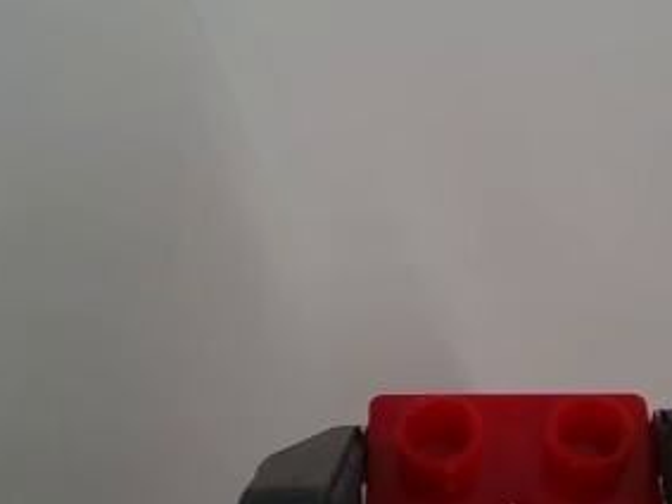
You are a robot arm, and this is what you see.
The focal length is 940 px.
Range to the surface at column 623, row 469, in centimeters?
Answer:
8.7cm, roughly.
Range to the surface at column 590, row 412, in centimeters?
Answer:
9.1cm, roughly.
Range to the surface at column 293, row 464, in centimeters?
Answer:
8.0cm, roughly.
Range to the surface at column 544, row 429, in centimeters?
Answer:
9.0cm, roughly.
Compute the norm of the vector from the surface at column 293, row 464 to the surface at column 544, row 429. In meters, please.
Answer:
Looks like 0.026m.
